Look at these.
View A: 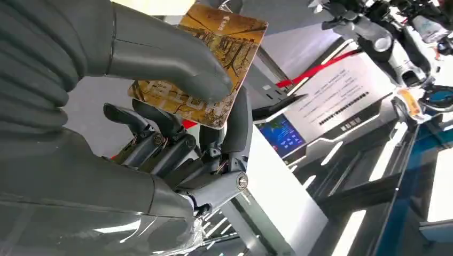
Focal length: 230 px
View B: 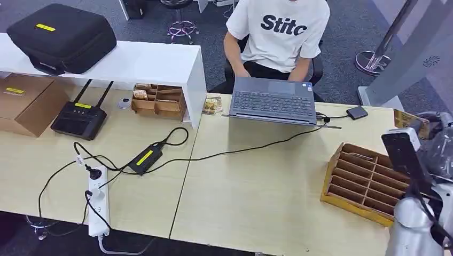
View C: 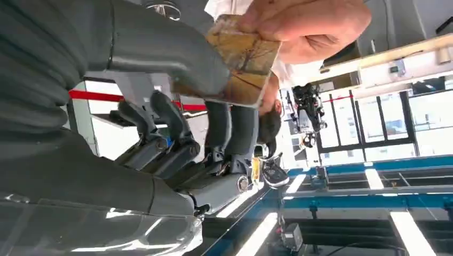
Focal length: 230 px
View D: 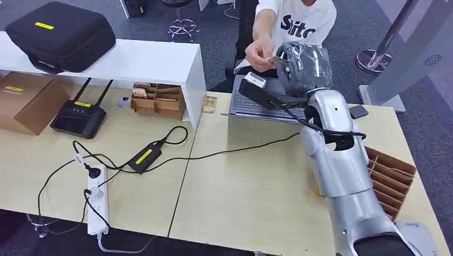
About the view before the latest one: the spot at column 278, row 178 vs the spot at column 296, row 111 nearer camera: spot at column 278, row 178
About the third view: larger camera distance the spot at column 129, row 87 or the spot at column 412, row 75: spot at column 412, row 75
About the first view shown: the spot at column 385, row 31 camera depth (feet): 4.7
